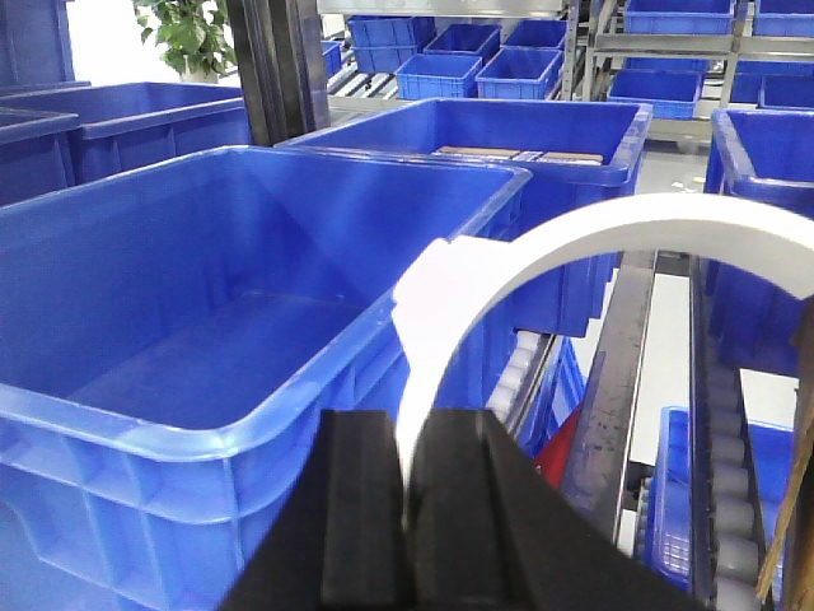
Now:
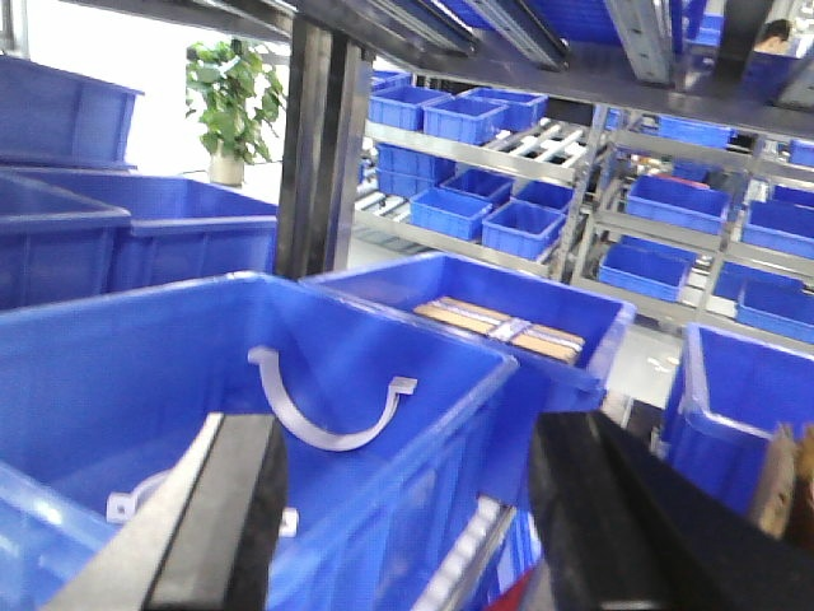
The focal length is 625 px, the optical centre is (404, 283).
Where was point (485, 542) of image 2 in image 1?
[531, 372]
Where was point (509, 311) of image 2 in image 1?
[516, 146]
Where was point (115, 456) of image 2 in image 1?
[123, 363]
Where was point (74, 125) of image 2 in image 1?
[9, 49]
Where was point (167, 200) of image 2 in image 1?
[129, 110]
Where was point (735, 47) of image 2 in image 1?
out of view
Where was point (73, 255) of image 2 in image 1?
[28, 172]
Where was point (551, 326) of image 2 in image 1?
[564, 151]
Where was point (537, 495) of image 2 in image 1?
on the gripper
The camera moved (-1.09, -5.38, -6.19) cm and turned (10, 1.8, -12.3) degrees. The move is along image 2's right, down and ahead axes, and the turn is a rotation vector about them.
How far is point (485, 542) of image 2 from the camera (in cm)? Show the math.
Same point in image 1: (531, 372)
Lens distortion: small
Without the rotation = (531, 372) rotated by (-10, -1.8, 12.3) degrees = (481, 510)
Parallax in y = 510 - 542 = -32 px
Pixels from centre = 510 - 283 = 227 px
Depth = (focal length * move down - pixels from centre * move ahead) / parallax = (625 * (-5.38) - 227 * (-6.19)) / (-32) = (-3362.5 - (-1405.13)) / (-32) = -1957.37 / (-32) = 61.2 cm
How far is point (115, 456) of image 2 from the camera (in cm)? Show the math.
Same point in image 1: (123, 363)
Lens distortion: small
Without the rotation = (123, 363) rotated by (-10, -1.8, 12.3) degrees = (67, 411)
Parallax in x = 67 - 115 = -48 px
Pixels from centre = 67 - 404 = -337 px
Depth = (focal length * move right - pixels from centre * move ahead) / parallax = (625 * (-1.09) - (-337) * (-6.19)) / (-48) = (-681.25 - 2086.03) / (-48) = -2767.28 / (-48) = 57.7 cm
